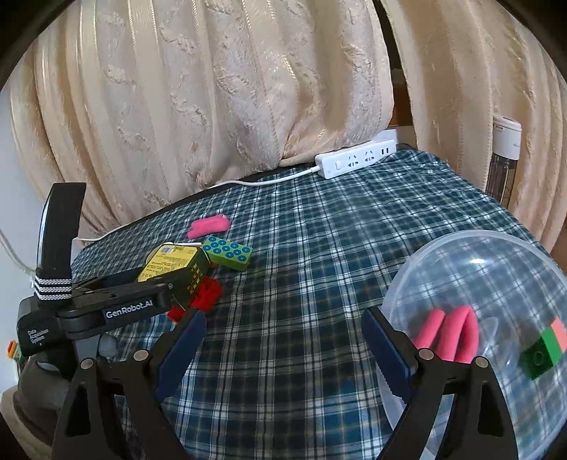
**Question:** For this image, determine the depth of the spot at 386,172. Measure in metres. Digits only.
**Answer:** 0.355

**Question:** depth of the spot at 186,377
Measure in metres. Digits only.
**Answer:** 0.165

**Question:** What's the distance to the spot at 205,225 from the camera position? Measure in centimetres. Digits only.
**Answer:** 34.4

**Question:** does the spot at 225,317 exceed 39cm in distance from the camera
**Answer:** no

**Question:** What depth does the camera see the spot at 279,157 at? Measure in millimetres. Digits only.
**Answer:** 441

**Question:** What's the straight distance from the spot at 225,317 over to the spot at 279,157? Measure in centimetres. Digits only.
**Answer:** 35.5

